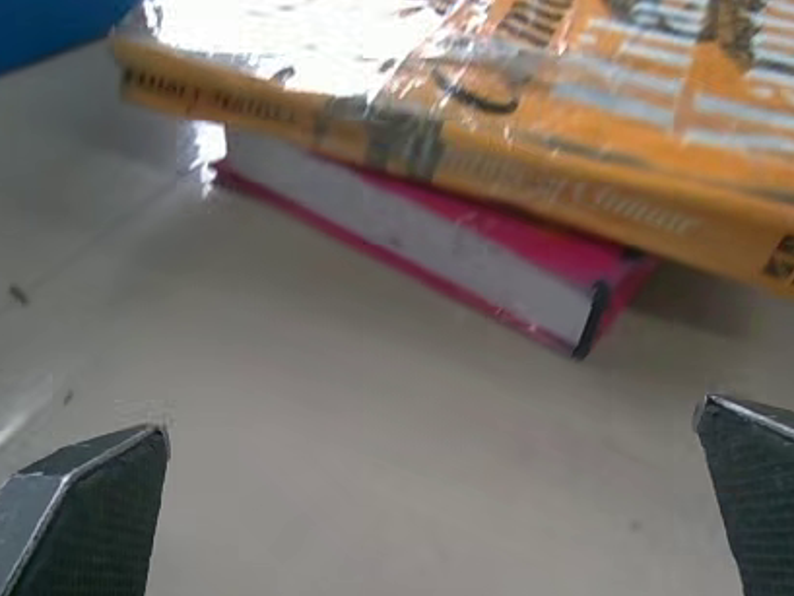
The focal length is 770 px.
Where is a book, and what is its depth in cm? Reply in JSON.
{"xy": [560, 284], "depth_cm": 21.5}
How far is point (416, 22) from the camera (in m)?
0.26
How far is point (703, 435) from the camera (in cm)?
9.5
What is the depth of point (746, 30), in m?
0.27
